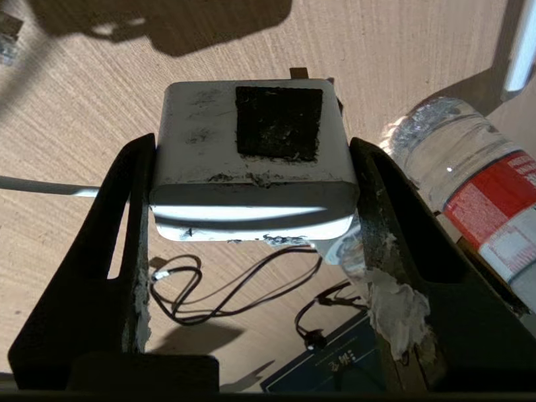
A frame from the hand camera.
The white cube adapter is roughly 2 inches across.
